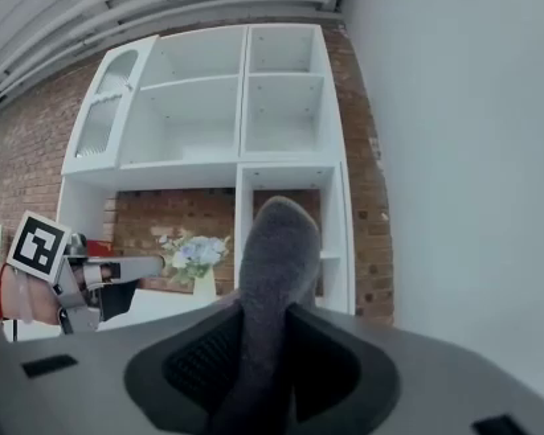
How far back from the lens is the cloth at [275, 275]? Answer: 0.103 meters, roughly.
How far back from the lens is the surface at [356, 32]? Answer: 0.863 meters, roughly.
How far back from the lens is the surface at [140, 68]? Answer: 0.567 meters, roughly.
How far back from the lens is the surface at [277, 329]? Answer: 0.098 meters, roughly.
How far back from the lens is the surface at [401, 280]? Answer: 0.738 meters, roughly.
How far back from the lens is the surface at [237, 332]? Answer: 0.096 meters, roughly.
